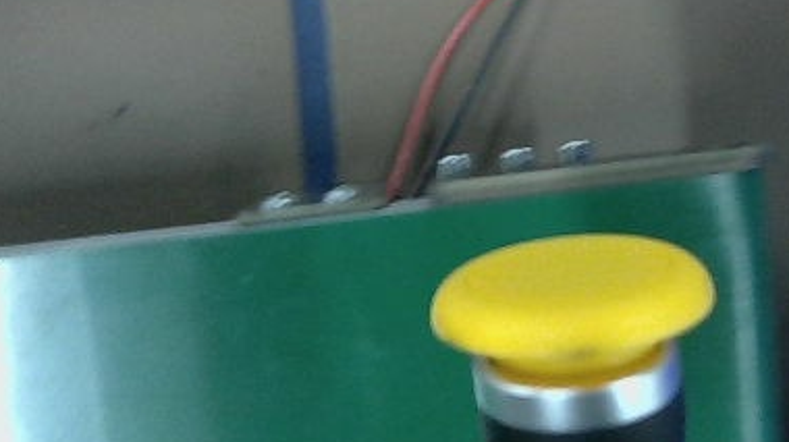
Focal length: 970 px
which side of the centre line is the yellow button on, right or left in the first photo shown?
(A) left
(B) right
(B) right

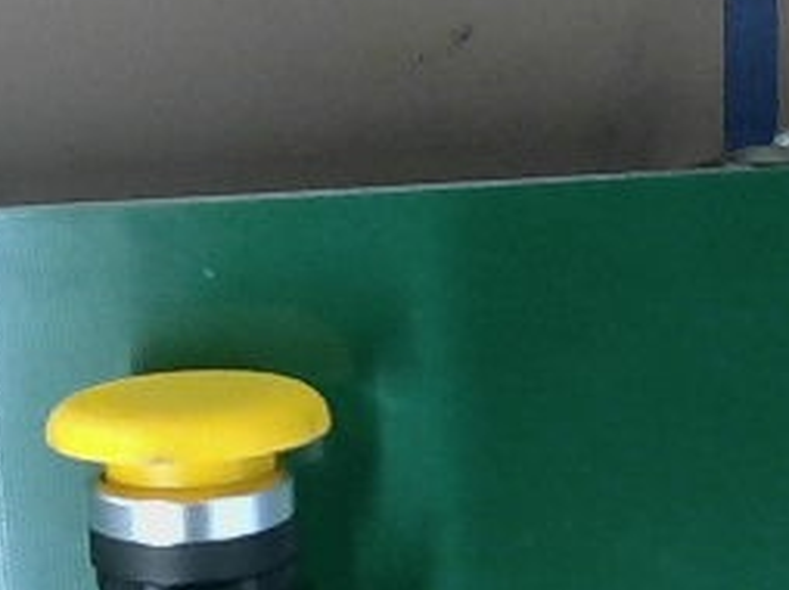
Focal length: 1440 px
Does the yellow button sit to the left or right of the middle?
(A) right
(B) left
(B) left

